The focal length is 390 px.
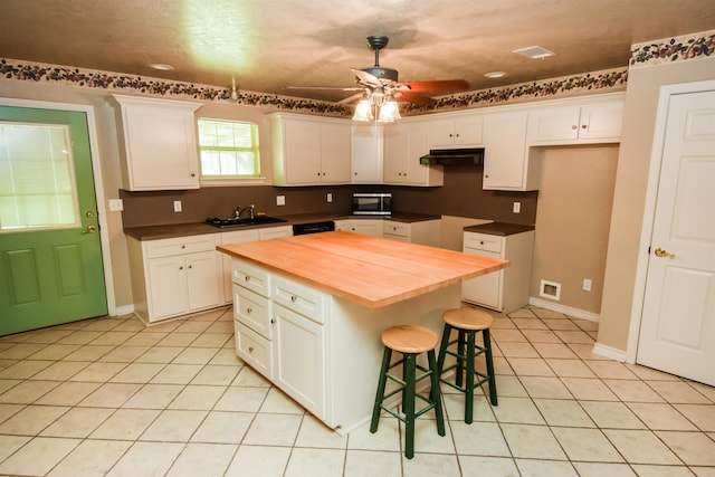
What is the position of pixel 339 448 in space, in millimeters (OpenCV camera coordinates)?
(-100, 1145, 2127)

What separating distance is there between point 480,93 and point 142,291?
4.20 metres

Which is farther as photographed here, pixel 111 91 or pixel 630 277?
pixel 111 91

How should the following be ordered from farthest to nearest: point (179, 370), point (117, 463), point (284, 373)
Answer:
1. point (179, 370)
2. point (284, 373)
3. point (117, 463)

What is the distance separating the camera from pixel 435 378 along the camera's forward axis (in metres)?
2.15

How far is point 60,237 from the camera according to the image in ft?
12.0

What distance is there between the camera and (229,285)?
4.20 metres

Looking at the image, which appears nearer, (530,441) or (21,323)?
(530,441)

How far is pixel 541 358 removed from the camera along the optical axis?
3150 mm

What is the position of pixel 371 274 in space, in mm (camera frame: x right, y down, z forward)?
(78, 200, 2180)

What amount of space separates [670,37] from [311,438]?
346 cm

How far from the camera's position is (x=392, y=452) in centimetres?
209

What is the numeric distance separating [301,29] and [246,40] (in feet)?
1.55

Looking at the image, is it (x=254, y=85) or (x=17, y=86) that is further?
(x=254, y=85)

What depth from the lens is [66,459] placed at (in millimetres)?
2055

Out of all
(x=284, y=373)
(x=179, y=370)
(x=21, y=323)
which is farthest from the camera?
(x=21, y=323)

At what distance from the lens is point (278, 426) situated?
2314 millimetres

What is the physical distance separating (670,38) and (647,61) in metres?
0.17

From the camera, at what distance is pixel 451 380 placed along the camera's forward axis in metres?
2.81

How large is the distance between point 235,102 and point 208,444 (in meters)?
3.61

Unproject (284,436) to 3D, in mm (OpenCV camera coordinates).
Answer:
(-418, 1129, 2229)

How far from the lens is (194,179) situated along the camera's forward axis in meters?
4.08

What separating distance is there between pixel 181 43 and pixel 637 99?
3.30 m
